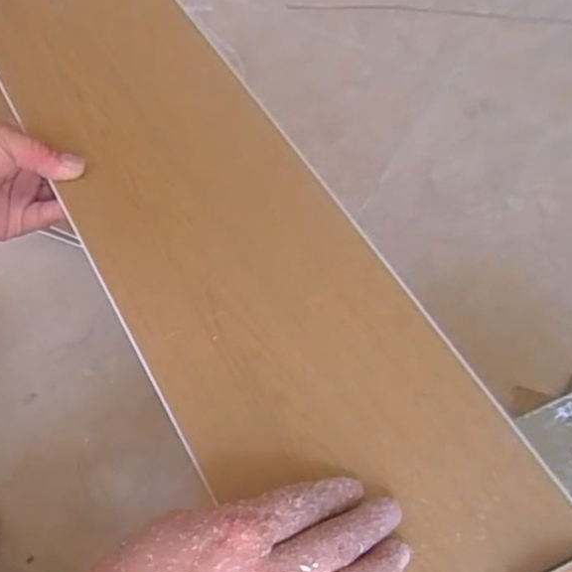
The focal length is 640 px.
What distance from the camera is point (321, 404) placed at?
381 millimetres

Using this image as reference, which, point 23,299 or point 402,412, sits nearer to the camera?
point 402,412

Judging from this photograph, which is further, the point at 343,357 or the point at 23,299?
the point at 23,299

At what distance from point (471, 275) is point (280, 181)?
1.418ft

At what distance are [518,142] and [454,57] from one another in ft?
0.619

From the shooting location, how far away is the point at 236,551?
0.269 m

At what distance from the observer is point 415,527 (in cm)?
34.4

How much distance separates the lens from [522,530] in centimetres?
35.4

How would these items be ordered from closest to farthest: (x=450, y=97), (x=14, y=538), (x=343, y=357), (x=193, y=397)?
(x=193, y=397) < (x=343, y=357) < (x=14, y=538) < (x=450, y=97)

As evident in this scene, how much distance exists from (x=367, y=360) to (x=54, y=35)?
1.275 feet

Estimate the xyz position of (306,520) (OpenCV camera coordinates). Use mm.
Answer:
(10, 114, 302)

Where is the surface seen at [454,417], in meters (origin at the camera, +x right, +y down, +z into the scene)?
(0.096, 0.080, 0.393)

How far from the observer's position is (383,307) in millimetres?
435

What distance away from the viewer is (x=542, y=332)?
817 millimetres

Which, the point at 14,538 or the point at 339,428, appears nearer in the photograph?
the point at 339,428

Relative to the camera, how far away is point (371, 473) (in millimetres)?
358

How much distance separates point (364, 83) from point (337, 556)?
0.856m

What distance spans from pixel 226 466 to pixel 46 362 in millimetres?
424

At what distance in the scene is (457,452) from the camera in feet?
1.239

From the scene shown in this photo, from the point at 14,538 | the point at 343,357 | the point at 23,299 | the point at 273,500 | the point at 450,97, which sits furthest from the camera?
the point at 450,97

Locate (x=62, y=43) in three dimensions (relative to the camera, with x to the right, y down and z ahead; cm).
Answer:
(-19.1, -20.0, 55.5)

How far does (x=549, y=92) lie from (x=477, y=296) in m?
0.395

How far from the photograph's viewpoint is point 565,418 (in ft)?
1.347
